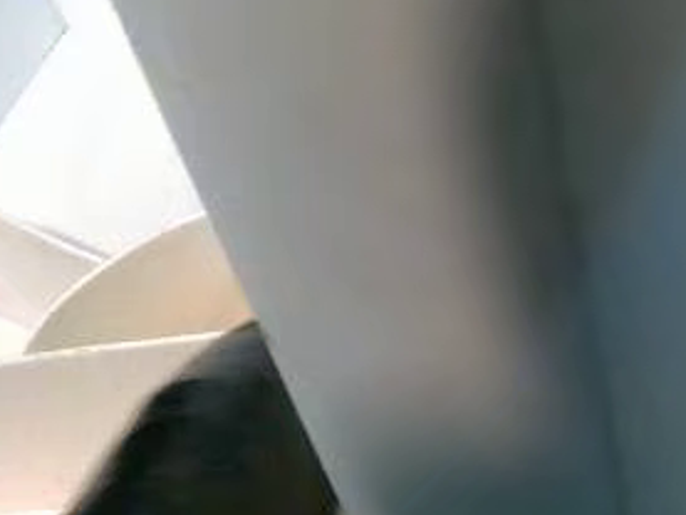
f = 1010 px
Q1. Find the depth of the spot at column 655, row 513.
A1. about 0.055 m

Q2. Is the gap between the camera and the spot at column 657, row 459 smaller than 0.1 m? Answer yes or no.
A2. yes

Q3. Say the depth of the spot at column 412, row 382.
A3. about 0.056 m

